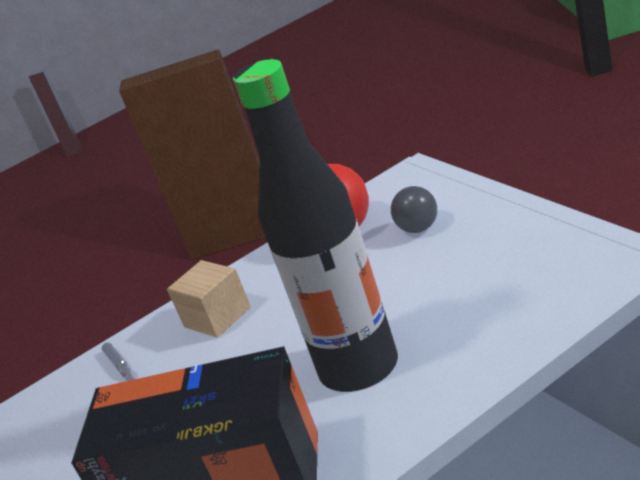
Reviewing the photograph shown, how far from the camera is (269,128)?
557mm

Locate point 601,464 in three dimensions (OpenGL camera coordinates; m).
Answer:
(0.247, -0.197, -0.819)

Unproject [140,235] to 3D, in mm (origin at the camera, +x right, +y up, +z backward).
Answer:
(-590, 15, -3065)

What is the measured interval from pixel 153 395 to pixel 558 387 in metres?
0.454

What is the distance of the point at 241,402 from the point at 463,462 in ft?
1.256

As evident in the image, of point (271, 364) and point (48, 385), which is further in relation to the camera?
point (48, 385)

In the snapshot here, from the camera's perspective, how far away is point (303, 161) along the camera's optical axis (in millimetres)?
570

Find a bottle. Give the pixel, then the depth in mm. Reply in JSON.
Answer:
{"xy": [315, 240], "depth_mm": 581}

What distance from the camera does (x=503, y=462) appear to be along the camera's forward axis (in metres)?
0.852

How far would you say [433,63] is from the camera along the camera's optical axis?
3.572m

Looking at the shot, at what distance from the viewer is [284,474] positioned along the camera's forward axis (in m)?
0.549

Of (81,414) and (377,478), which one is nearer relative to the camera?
(377,478)

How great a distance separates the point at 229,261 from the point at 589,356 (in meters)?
2.010

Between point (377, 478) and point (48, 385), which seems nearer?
point (377, 478)

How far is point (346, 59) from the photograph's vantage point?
3.871 m

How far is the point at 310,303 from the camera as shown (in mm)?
608

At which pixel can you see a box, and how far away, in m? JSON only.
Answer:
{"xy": [202, 424], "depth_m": 0.540}

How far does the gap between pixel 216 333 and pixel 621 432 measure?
377 mm

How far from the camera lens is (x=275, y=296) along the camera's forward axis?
773 millimetres
